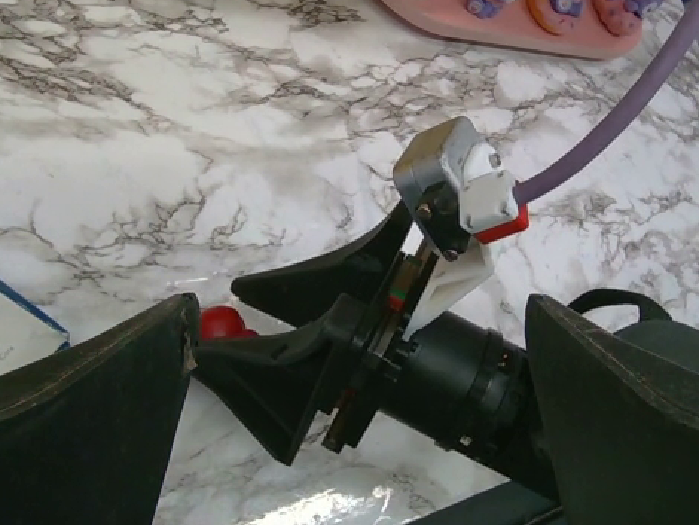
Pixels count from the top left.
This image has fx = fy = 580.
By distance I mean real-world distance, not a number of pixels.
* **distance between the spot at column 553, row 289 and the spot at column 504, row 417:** 27.8 cm.
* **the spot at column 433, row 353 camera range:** 24.7 cm.
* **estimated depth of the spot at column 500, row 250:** 47.4 cm.
